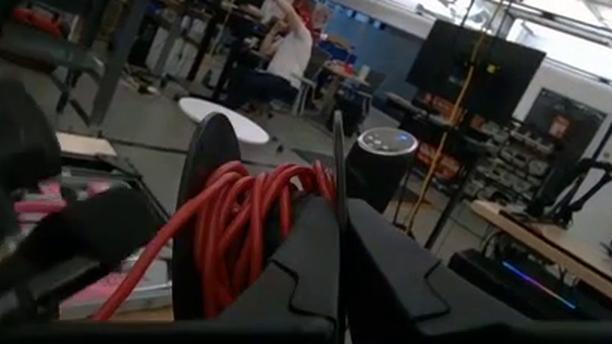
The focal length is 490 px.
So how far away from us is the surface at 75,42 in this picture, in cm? Approx. 294 cm
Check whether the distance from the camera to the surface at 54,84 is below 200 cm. No
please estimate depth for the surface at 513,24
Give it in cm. Approx. 489 cm
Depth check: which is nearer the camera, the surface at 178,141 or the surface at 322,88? The surface at 178,141
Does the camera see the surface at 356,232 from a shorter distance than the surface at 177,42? Yes
